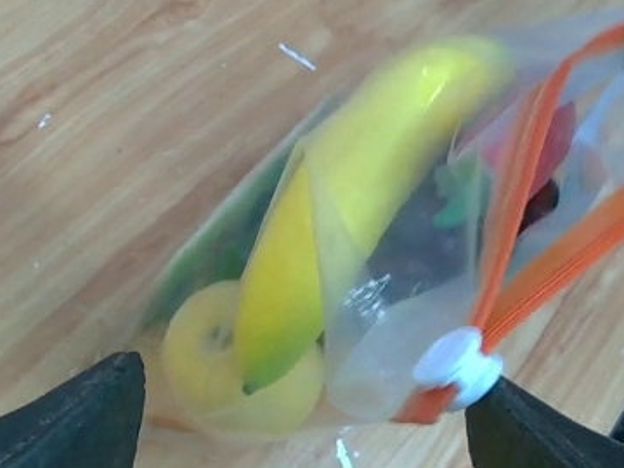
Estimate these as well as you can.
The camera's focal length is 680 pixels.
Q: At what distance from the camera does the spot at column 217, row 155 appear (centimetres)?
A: 38.5
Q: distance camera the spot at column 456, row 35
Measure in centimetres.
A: 47.9
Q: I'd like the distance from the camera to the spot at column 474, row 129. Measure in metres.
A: 0.223
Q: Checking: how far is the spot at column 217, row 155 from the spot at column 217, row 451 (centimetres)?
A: 16.2
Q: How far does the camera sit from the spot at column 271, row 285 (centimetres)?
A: 22.7
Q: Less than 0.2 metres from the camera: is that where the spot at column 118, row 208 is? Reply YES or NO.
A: NO
